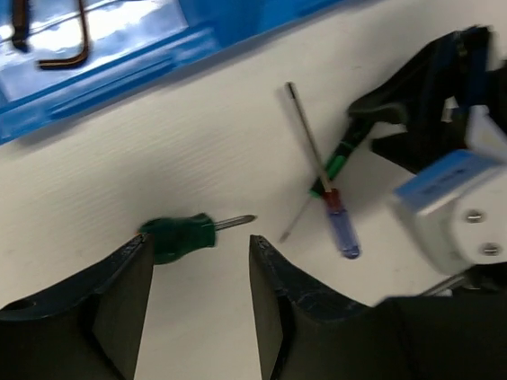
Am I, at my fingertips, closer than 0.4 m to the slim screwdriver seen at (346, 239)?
yes
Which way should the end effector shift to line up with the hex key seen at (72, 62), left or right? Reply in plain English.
Hmm, left.
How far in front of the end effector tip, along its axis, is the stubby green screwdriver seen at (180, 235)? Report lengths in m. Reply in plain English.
The stubby green screwdriver seen at (180, 235) is 0.06 m ahead.
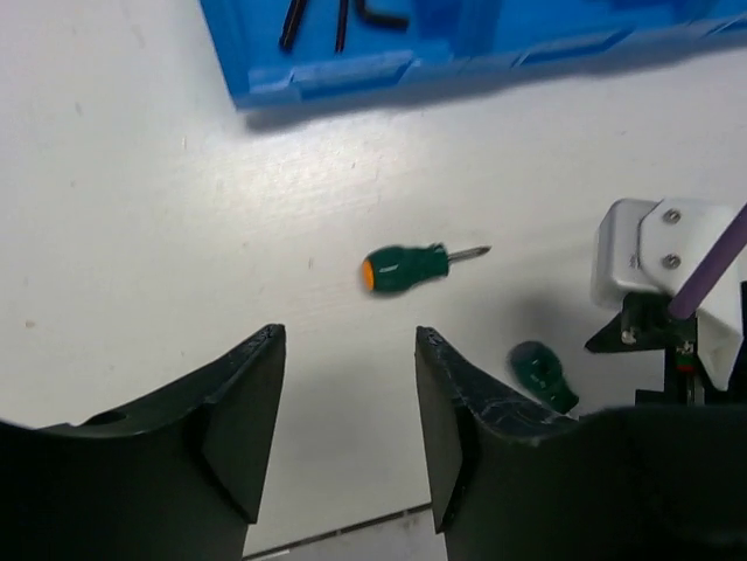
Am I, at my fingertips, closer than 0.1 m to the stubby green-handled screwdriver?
no
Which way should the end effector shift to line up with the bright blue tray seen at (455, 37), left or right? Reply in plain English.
Hmm, right.
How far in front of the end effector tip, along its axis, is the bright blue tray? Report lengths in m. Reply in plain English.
The bright blue tray is 0.26 m ahead.
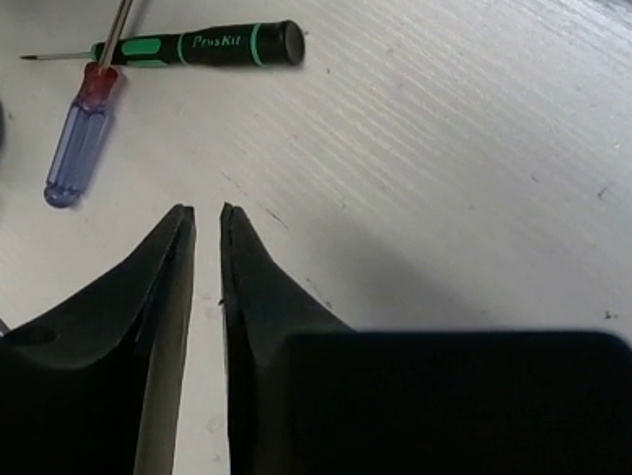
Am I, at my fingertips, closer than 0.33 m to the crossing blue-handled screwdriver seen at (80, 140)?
yes
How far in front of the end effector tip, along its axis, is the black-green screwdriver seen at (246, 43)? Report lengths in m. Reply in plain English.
The black-green screwdriver seen at (246, 43) is 0.10 m ahead.
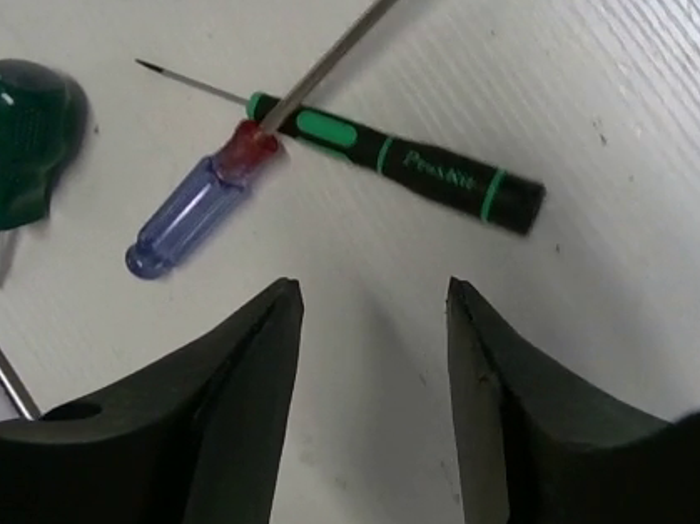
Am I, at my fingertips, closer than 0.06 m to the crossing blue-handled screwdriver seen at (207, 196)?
no
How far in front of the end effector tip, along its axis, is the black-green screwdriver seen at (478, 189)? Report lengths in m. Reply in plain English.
The black-green screwdriver seen at (478, 189) is 0.04 m ahead.
